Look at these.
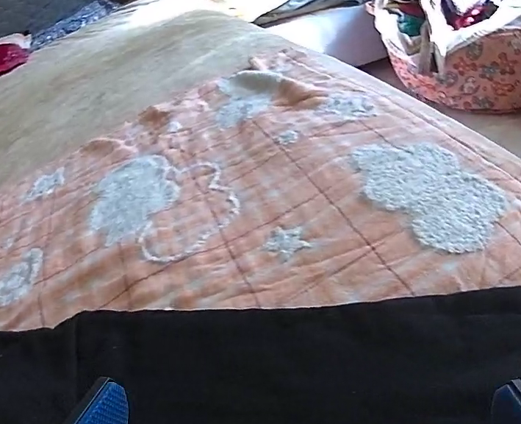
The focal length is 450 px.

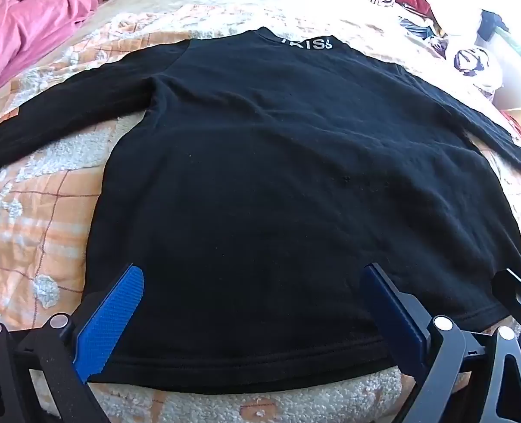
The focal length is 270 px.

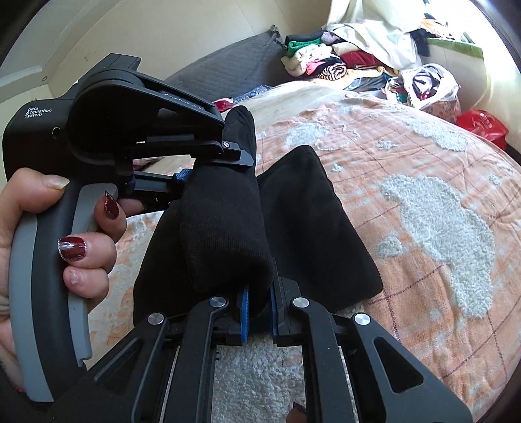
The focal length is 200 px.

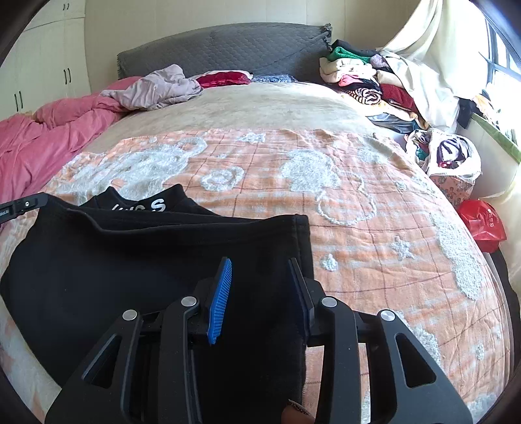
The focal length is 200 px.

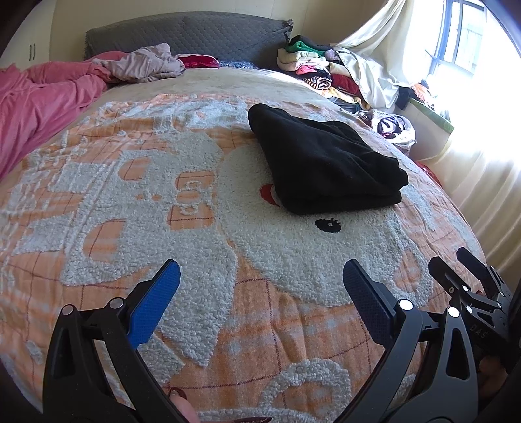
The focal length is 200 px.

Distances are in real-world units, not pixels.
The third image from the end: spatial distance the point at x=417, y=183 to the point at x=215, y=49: 2.291 m
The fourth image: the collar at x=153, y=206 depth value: 0.215 m
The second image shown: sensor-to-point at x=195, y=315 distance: 0.147 m
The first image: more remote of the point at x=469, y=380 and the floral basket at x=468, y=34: the floral basket at x=468, y=34
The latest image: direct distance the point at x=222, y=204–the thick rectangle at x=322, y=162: 0.119 m
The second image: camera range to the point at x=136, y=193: 0.172 m
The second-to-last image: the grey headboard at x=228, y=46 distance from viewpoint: 1.306 m
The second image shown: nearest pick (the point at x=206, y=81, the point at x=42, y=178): the point at x=42, y=178
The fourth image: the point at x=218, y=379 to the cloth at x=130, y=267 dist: 0.136 m
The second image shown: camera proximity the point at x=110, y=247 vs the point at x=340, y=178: the point at x=110, y=247
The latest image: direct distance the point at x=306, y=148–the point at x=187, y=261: 0.177 m
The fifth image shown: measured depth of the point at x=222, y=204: 0.214 m
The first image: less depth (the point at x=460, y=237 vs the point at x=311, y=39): the point at x=460, y=237
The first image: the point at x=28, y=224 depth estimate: 0.440 m
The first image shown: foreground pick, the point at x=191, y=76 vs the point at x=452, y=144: the point at x=452, y=144
